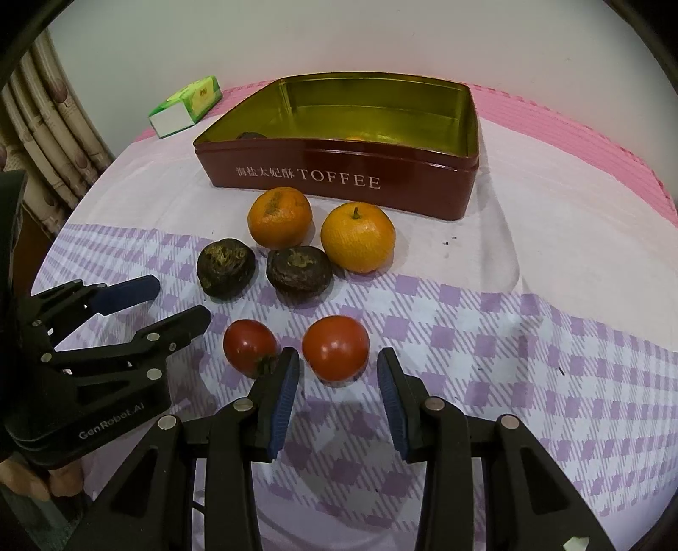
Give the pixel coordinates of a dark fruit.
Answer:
(249, 136)

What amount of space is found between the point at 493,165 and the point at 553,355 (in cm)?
17.3

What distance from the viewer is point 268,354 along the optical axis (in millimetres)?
122

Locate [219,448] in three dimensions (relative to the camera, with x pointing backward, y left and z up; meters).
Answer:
(-0.057, 0.032, -0.044)

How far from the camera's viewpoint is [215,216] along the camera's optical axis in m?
0.202

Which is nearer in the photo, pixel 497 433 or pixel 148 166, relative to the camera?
pixel 497 433

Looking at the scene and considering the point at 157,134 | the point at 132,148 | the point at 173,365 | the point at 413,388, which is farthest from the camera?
the point at 132,148

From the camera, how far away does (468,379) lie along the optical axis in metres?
0.117

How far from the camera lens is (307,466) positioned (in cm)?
10.8

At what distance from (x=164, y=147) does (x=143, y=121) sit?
46.2 cm

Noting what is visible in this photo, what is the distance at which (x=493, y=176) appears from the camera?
182 millimetres

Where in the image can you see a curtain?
(46, 140)

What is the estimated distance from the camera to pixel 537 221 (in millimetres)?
157

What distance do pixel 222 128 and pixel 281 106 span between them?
11.1 centimetres

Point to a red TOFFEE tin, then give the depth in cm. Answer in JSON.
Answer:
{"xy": [339, 179], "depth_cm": 17.3}

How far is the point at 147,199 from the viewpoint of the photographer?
0.247 m

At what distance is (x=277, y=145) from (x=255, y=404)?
163 mm

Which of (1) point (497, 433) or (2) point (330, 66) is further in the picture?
(2) point (330, 66)

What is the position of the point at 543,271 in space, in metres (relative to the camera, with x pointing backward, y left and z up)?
(-0.137, -0.141, 0.011)

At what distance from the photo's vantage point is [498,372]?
113 mm
